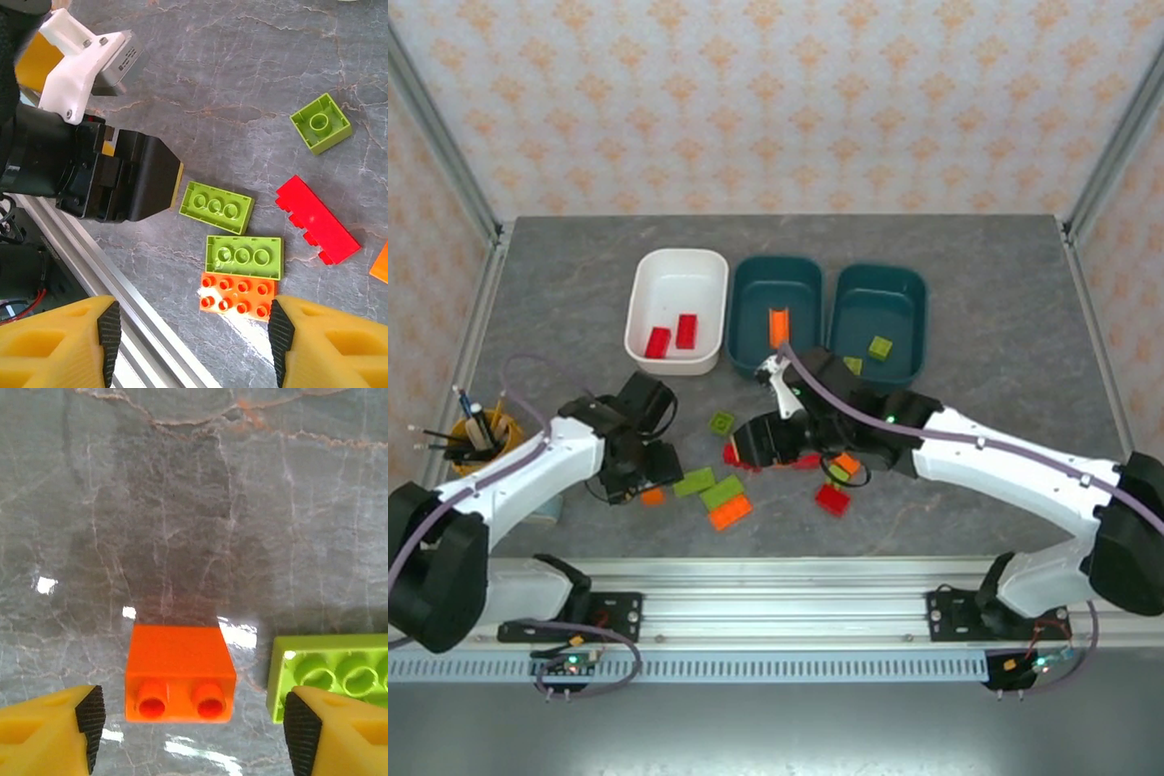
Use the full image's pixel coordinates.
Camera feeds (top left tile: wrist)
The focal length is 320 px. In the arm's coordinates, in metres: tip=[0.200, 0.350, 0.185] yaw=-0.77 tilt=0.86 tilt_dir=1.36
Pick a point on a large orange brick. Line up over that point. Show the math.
Large orange brick: pixel (238, 293)
Spot straight below the gripper: (315, 286)
Error right in the picture ≈ -0.057 m
Error up in the picture ≈ -0.006 m
Picture right, in the arm's axes = (cos(yaw), sin(yaw)) = (cos(-0.77), sin(-0.77)) = (0.718, -0.696)
Picture up, in the arm's axes = (-sin(yaw), cos(yaw)) = (0.696, 0.718)
Move = error right * picture right + error up * picture up = -0.057 * (0.718, -0.696) + (-0.006) * (0.696, 0.718) = (-0.045, 0.035) m
New position = tip + move = (0.200, 0.350) + (-0.045, 0.035) = (0.155, 0.385) m
Distance to move = sqrt((-0.045)^2 + 0.035^2) = 0.057 m
Lined up before moving (within 0.02 m)? 0.057 >= 0.02, so no
